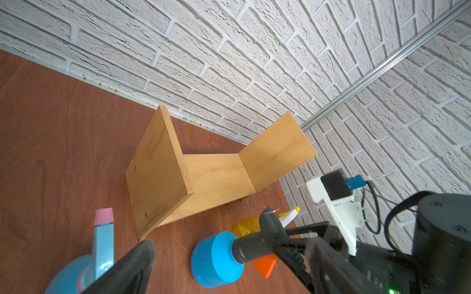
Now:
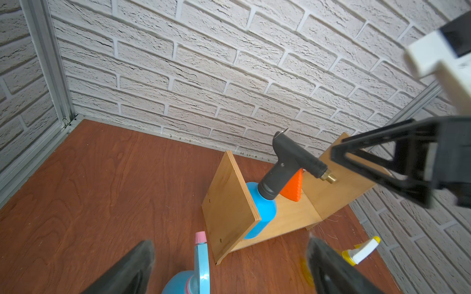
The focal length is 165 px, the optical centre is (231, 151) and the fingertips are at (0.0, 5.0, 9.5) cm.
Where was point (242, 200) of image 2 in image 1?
[174, 168]
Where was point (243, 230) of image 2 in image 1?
[173, 204]
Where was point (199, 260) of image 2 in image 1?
[97, 246]
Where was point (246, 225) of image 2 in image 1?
[177, 198]
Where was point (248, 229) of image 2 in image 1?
[179, 202]
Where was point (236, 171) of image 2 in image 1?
[170, 133]
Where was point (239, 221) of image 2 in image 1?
[169, 193]
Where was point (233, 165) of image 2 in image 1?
[167, 125]
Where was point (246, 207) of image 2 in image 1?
[179, 178]
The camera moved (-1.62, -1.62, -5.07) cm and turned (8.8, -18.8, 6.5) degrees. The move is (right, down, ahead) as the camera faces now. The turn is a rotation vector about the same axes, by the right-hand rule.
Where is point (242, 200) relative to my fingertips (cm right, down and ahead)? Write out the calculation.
Match in image 1: (174, 168)
Lens distortion: small
Corrected for the turn = (174, 168) rotated by (-8.8, 18.8, -6.5) degrees = (233, 196)
Disparity in x = 233 − 242 = -9 px, too small to triangulate
Depth ≈ 29.6 cm
Right of the camera ≈ 1.9 cm
Down from the camera ≈ 8.1 cm
From the fingertips = (right, down, depth) − fingertips = (1.9, 8.1, 29.6) − (0.0, 5.0, 9.5) = (1.9, 3.1, 20.1) cm
Between the fingers? no
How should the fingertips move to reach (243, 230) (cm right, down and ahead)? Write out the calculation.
Match in image 1: (173, 204)
Lens distortion: small
Corrected for the turn = (173, 204) rotated by (-8.8, 18.8, -6.5) degrees = (235, 233)
Disparity in x = 235 − 243 = -8 px, too small to triangulate
Depth ≈ 29.5 cm
Right of the camera ≈ 2.1 cm
Down from the camera ≈ 13.2 cm
From the fingertips = (right, down, depth) − fingertips = (2.1, 13.2, 29.5) − (0.0, 5.0, 9.5) = (2.1, 8.2, 20.0) cm
Between the fingers? no
